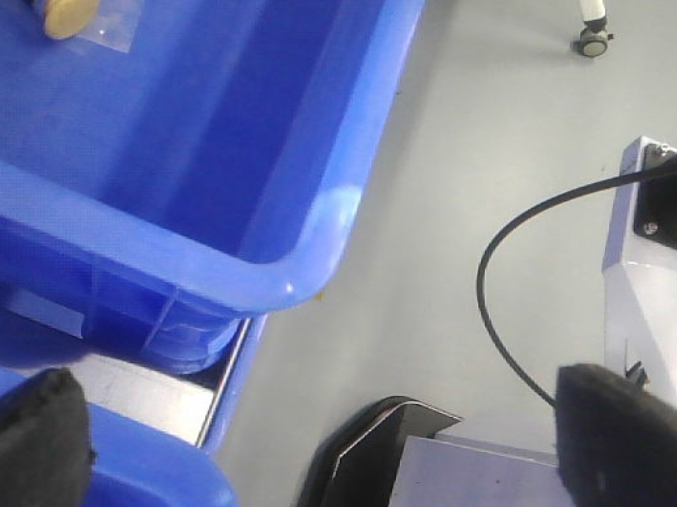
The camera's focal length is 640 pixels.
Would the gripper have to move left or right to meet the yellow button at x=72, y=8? left
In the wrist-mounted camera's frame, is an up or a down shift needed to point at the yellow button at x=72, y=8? up
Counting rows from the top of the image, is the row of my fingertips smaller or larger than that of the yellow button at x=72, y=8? larger
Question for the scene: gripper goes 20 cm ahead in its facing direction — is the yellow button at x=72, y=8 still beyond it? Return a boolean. true
